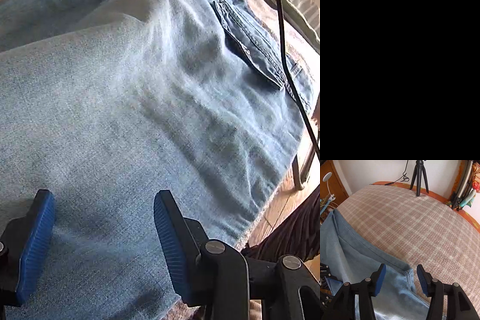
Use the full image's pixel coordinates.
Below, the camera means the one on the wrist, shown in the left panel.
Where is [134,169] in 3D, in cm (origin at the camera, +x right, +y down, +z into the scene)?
(-1.3, 0.5, 14.4)

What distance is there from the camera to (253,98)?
0.735 feet

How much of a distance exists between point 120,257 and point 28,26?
162mm

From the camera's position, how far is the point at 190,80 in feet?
0.62

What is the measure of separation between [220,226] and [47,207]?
4.02 inches

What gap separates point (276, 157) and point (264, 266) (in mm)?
142

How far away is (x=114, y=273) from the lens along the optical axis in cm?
11.1

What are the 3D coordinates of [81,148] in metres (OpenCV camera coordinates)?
(-0.040, -0.006, 0.133)

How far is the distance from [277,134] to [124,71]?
0.15 m

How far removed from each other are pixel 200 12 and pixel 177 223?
18.8cm

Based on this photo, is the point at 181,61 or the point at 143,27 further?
the point at 181,61

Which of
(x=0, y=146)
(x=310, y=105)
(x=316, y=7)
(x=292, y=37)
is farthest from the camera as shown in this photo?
(x=316, y=7)

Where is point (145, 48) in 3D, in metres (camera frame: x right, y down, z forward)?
(-0.008, -0.073, 0.164)

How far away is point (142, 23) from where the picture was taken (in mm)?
160

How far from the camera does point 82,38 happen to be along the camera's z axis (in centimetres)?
13.6

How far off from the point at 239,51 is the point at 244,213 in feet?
0.51

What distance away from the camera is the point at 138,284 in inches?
4.45

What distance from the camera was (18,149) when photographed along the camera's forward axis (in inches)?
4.49

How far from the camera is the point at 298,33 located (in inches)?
19.64

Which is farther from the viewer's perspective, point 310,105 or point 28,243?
point 310,105

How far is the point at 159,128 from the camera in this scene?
16.3 centimetres

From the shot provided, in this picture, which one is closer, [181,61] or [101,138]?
[101,138]

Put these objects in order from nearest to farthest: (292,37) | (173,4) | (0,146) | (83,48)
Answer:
1. (0,146)
2. (83,48)
3. (173,4)
4. (292,37)
